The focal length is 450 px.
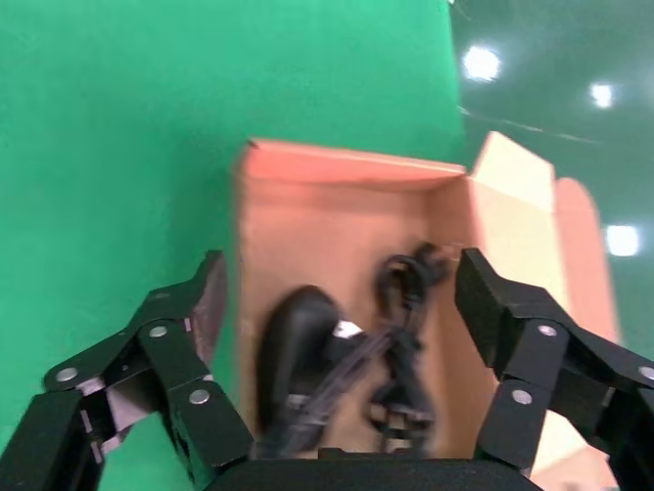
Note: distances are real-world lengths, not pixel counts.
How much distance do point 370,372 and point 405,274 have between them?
0.082 meters

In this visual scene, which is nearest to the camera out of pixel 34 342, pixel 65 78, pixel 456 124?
pixel 34 342

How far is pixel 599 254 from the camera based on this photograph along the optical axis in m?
0.489

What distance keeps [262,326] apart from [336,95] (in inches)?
8.42

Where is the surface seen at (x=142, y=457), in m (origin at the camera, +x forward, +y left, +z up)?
(0.262, 0.111, -0.128)

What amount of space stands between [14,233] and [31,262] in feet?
0.066

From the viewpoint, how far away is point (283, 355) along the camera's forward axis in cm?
29.8

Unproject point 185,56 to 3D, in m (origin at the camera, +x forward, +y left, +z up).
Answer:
(0.344, 0.110, 0.147)

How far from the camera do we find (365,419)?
0.327m

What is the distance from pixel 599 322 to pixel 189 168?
42.4cm

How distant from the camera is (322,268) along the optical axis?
0.344 meters

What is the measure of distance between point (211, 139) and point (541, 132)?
1.240 ft

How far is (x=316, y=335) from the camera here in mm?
311

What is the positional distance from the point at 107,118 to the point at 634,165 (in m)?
0.607

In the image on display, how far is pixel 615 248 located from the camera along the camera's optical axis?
1.688 ft

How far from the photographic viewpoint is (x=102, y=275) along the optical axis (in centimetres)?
27.9

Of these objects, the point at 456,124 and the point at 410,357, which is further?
the point at 456,124

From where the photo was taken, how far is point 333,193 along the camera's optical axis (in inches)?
14.35

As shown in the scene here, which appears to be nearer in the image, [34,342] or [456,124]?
[34,342]

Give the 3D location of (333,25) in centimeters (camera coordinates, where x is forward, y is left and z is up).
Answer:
(41.5, -0.6, 20.5)

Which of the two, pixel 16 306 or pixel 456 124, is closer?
pixel 16 306

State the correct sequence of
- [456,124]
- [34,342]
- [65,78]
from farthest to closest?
[456,124], [65,78], [34,342]

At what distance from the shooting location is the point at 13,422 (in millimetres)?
241
